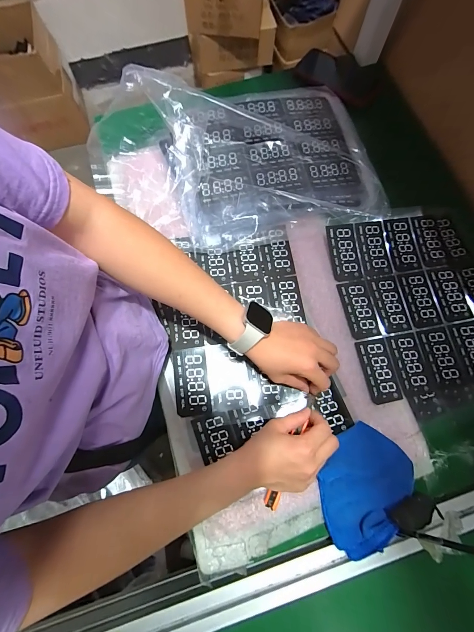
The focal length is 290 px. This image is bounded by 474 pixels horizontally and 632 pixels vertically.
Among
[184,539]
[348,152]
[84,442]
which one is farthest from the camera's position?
[184,539]

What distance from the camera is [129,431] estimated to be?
339mm

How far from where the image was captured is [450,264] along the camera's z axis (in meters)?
0.47

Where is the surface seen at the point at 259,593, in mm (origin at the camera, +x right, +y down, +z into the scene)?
(28, 346, 359)

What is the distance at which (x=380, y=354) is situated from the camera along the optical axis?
425mm

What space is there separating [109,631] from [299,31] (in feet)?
6.27

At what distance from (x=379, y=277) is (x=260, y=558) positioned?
43.2 cm

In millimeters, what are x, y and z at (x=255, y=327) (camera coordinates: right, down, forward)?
(22, 14, 345)

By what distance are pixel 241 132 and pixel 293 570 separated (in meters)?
0.67

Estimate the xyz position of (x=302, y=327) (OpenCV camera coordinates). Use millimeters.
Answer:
(86, 16, 382)

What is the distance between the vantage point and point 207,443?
15.48 inches

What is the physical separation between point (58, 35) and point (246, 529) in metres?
2.02

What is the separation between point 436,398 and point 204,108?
618mm

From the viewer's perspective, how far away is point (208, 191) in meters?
0.48

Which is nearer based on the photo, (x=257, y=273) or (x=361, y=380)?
(x=361, y=380)

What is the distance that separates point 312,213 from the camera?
0.47 meters

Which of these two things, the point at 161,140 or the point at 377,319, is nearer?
the point at 377,319

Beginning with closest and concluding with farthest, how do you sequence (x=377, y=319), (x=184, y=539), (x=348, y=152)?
(x=377, y=319), (x=348, y=152), (x=184, y=539)

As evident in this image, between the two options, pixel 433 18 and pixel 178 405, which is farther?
pixel 433 18

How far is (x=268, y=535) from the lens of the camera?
0.37 meters

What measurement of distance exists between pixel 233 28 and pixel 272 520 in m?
1.68

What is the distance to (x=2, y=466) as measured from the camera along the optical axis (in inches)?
6.76

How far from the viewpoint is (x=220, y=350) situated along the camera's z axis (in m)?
0.43
